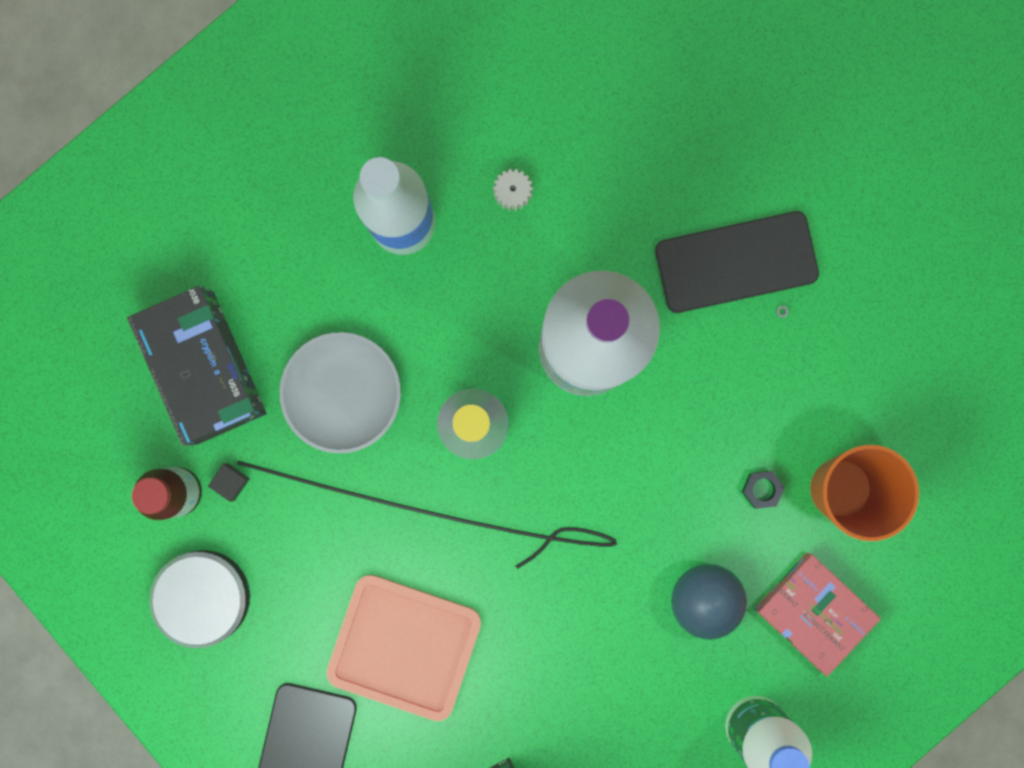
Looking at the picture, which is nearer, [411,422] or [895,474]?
[895,474]

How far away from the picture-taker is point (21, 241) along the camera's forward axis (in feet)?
4.431

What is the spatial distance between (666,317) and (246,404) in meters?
0.387

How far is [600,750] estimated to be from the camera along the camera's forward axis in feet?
4.368

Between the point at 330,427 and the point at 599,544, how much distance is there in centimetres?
26.7

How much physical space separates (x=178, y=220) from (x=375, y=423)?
0.858ft

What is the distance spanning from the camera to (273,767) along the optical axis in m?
1.323

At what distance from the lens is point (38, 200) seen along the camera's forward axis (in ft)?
4.435

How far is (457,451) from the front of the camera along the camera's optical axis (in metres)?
1.235

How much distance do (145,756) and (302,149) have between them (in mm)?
1223

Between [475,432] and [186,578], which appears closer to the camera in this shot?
[475,432]

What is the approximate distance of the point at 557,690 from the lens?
133.3 centimetres

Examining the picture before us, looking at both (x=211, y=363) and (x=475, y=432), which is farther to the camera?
(x=211, y=363)

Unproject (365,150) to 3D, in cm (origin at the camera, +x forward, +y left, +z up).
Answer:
(135.3, 13.5, 21.5)

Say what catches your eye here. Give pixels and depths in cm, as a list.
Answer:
- block (228, 482): 131.7 cm

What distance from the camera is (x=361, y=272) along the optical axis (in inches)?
53.09

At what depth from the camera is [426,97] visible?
4.445ft

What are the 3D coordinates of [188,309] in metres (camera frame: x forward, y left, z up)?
(1.284, 0.283, 0.065)
